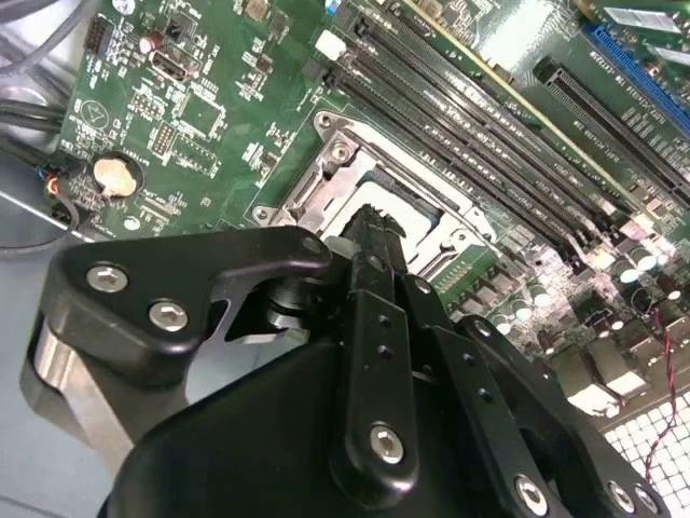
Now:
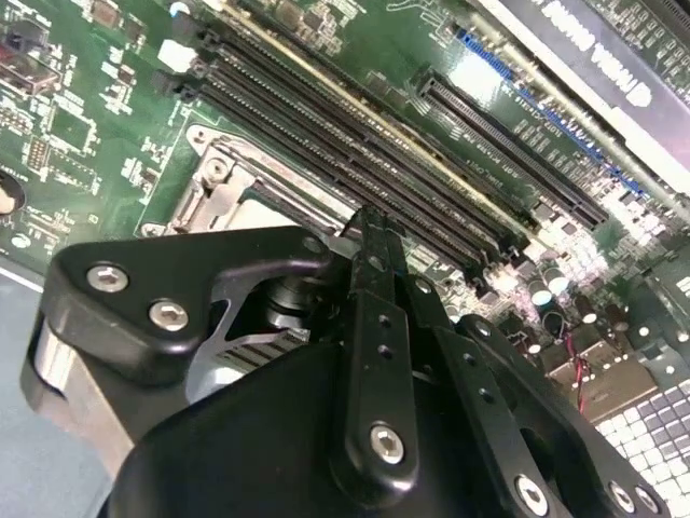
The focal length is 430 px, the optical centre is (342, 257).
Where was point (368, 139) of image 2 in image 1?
[487, 126]
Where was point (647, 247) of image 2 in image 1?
out of view
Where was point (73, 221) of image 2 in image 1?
[186, 204]
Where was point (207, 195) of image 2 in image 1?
[326, 178]
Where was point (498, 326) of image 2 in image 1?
[580, 305]
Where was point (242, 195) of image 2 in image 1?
[361, 178]
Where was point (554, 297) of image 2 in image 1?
[639, 276]
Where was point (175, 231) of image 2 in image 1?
[289, 213]
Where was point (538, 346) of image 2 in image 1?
[621, 323]
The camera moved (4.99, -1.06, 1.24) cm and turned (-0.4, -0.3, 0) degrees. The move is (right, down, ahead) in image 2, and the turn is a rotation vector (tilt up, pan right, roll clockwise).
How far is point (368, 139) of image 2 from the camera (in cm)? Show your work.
In image 1: (487, 126)
Lens distortion: small
Corrected for the turn = (487, 126) rotated by (0.4, 0.3, 0) degrees = (490, 122)
Shift in x = 490 - 368 = 122 px
Pixels from centre = 490 - 342 = 148 px
Depth = (focal length * move right - pixels from centre * move ahead) / shift = (430 * 4.99 - 148 * 1.24) / 122 = (2145.7 - 183.52) / 122 = 1962.18 / 122 = 16.1 cm
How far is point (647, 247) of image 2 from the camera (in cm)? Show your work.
In image 1: out of view, so can't triangulate
Depth: about 18.0 cm
